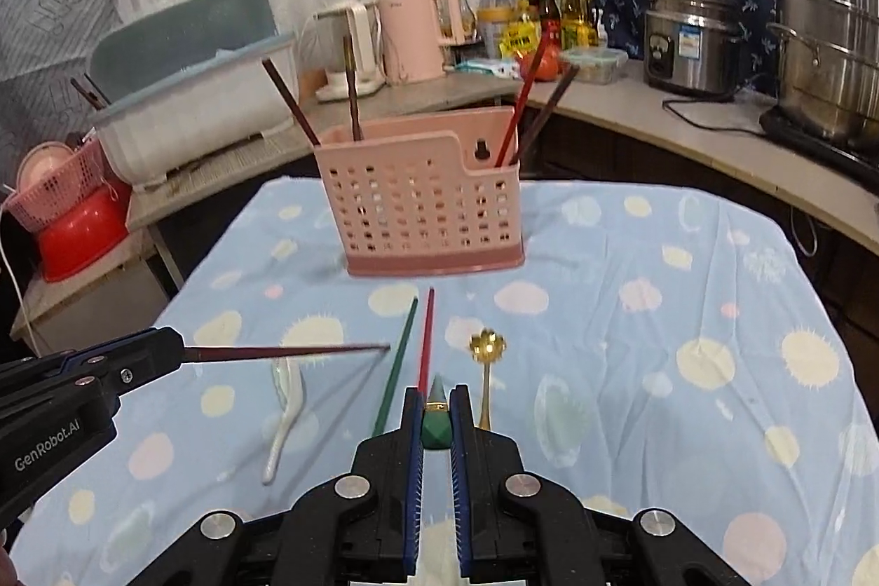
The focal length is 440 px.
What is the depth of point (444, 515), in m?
0.244
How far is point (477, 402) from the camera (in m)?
0.310
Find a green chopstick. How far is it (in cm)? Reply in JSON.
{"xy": [398, 360], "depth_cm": 34.9}
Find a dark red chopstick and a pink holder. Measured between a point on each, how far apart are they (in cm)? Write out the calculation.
Dark red chopstick: at (429, 319), depth ≈ 38.3 cm
Pink holder: at (421, 202), depth ≈ 38.9 cm
Offset in the image plane ≈ 10.6 cm
Depth offset = 38.9 − 38.3 = 0.6 cm
Distance = √(offset in the image plane² + depth offset²) = √(10.6² + 0.6²) = 10.6 cm
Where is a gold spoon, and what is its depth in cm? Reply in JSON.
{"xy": [488, 344], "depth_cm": 33.9}
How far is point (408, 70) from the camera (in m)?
0.911
